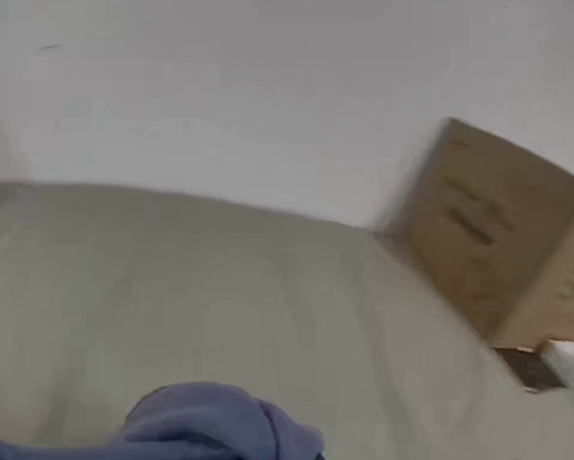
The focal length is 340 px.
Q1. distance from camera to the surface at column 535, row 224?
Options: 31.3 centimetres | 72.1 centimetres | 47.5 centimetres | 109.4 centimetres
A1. 72.1 centimetres

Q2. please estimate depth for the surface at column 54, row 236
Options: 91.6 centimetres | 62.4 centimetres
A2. 62.4 centimetres

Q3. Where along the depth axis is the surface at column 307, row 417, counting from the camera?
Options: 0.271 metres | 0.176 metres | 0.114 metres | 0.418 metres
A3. 0.418 metres

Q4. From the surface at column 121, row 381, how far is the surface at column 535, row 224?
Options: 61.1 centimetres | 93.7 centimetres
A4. 93.7 centimetres

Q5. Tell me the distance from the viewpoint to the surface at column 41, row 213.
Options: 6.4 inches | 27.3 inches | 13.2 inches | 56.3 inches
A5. 27.3 inches

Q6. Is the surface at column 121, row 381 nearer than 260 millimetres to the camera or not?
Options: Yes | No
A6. No

